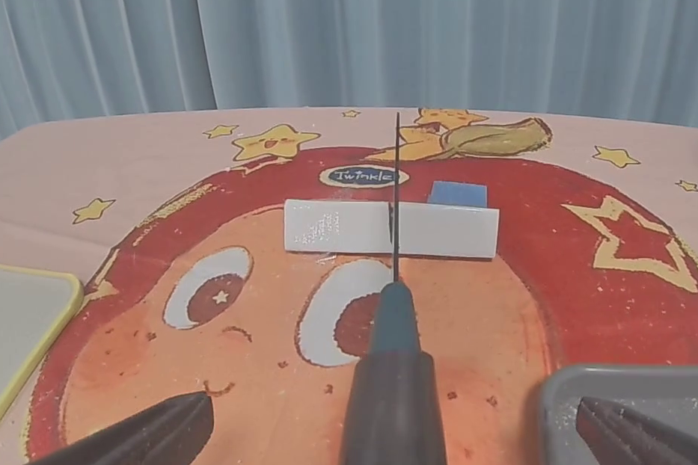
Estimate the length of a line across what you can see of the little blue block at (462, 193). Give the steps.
Actual size ≈ 3.9 cm
Edge pixels: (430, 191), (487, 196)
Apparent size = √((487 − 430)² + (196 − 191)²) = 57 px
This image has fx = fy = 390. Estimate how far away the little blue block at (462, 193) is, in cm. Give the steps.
Distance from the camera = focal length × actual size / apparent size = 390 × 3.9 / 57 = 26.7 cm
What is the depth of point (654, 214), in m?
0.24
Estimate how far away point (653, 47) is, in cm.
74.9
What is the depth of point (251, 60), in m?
0.90
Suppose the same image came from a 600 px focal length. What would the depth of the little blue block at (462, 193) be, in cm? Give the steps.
Distance from the camera = focal length × actual size / apparent size = 600 × 3.9 / 57 = 41.1 cm
